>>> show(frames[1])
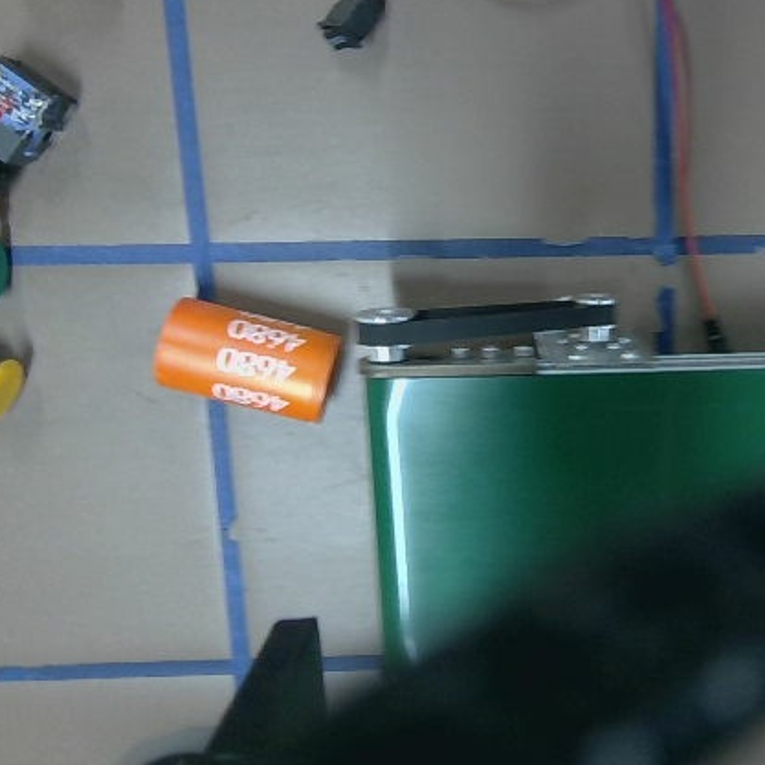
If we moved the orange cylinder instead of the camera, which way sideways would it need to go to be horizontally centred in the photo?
right
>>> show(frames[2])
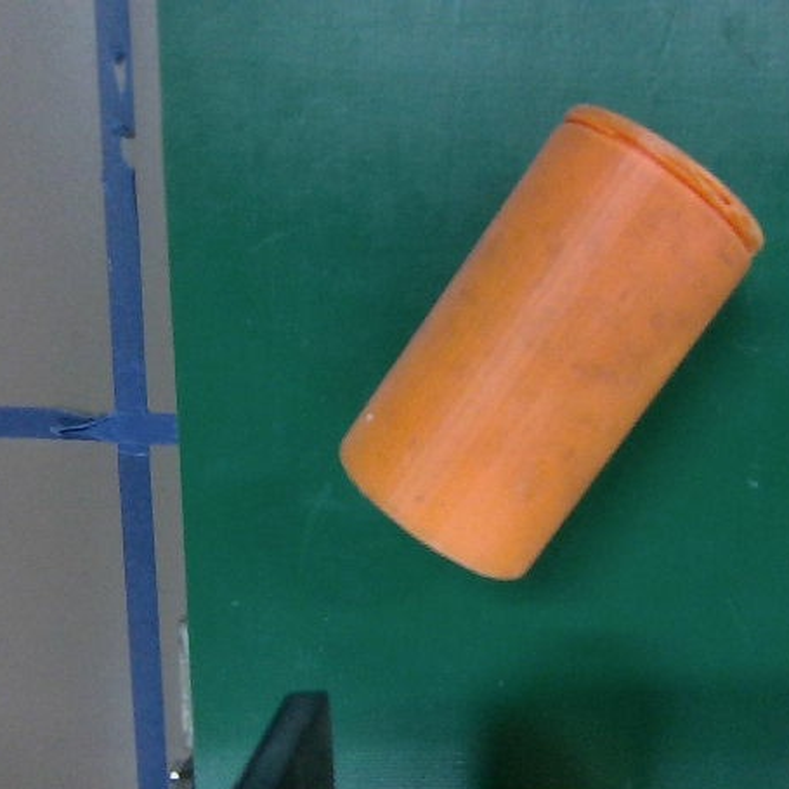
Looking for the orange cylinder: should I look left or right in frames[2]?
right
